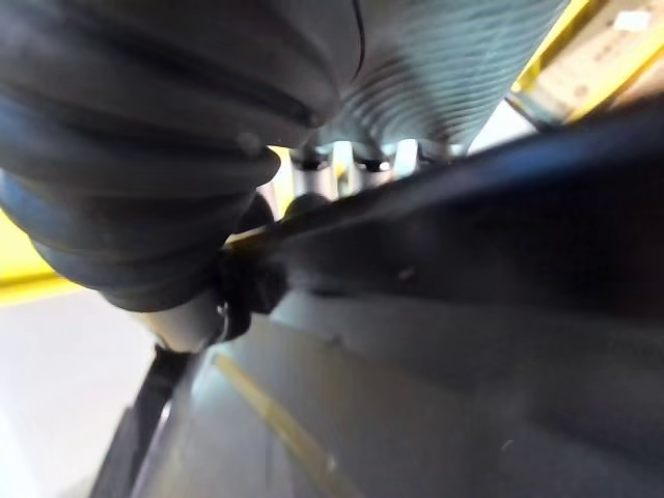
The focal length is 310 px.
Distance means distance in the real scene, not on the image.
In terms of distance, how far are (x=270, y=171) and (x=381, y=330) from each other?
1.63 inches

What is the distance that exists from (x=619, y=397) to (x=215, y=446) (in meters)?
0.104

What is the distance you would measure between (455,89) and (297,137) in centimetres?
4.3

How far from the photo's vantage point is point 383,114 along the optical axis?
0.269 feet

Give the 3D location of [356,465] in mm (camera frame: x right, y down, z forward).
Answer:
(7, 44, 68)

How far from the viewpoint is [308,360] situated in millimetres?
84

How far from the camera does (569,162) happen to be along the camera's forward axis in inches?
1.65

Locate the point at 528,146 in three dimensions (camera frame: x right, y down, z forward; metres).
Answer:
(0.028, -0.016, 0.044)

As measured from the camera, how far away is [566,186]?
43mm

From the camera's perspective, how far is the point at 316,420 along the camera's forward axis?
80mm

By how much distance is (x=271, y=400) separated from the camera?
9.1 centimetres

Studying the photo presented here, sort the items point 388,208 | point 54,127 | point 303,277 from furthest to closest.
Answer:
point 303,277 → point 388,208 → point 54,127

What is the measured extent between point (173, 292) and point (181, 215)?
0.070 feet

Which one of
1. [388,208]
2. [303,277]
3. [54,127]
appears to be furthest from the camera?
[303,277]

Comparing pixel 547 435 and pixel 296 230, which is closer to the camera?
pixel 547 435

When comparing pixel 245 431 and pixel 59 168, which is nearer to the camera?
pixel 59 168

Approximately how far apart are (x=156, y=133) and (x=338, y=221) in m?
0.035

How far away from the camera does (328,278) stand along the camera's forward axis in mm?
75

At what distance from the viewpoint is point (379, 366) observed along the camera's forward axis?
7.2 centimetres

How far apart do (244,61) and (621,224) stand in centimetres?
5.4

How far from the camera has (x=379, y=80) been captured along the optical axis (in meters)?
0.069

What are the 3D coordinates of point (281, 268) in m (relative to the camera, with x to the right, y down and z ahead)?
(-0.011, 0.002, 0.080)

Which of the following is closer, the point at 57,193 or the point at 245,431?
the point at 57,193
